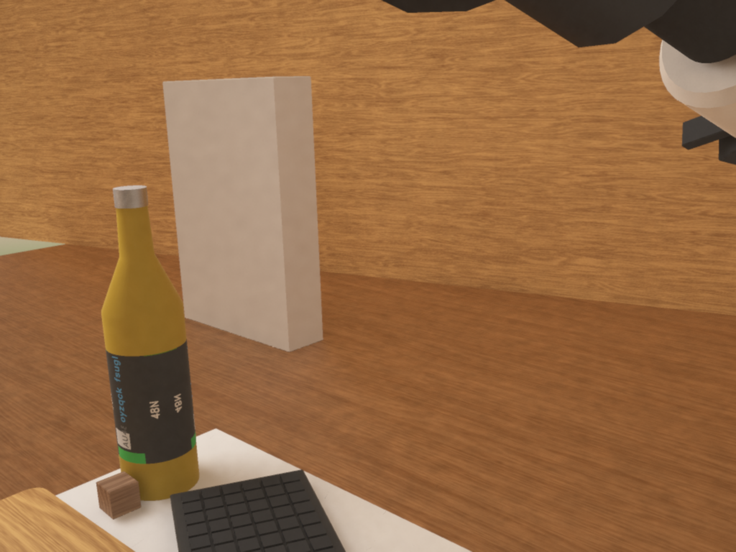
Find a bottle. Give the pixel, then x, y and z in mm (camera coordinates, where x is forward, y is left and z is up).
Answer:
[148, 360], at (691, 204, -78)

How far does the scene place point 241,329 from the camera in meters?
3.099

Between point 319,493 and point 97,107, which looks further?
point 97,107

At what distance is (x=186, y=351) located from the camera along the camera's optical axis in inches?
28.61

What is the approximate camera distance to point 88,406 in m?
2.467

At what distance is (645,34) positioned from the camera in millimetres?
3112

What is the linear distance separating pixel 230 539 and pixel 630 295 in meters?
3.065

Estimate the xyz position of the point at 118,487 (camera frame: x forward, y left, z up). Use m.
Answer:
(0.696, 0.233, -0.198)

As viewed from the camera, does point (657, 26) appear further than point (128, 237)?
No

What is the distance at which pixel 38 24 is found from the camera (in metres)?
4.775

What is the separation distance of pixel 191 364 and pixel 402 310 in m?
1.025

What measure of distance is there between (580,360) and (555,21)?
2.634m

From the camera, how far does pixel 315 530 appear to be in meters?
0.636

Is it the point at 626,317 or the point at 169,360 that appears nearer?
the point at 169,360

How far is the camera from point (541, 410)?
7.678 feet

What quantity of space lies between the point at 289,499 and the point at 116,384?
0.196 meters

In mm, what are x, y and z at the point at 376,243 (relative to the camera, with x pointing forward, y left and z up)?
(3964, -44, 174)

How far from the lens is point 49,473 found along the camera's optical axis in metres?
2.040
